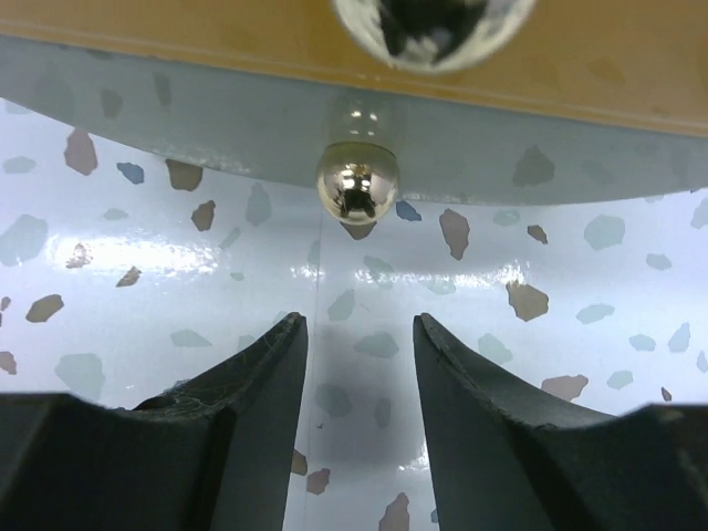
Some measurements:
How much distance separates the camera from the spot at (124,305)? [cm]
Answer:
16.4 cm
Tell me how far it is between the spot at (485,349) and the spot at (408,292). [cm]
Answer:
3.8 cm
the spot at (467,373) vs the spot at (386,461), which is further away
Answer:
The spot at (386,461)
Give me the range from the camera to the spot at (485,349). [cm]
Answer:
17.5 cm
how far between the spot at (467,373) and the spot at (124,305)
[cm]
Answer:
13.4 cm
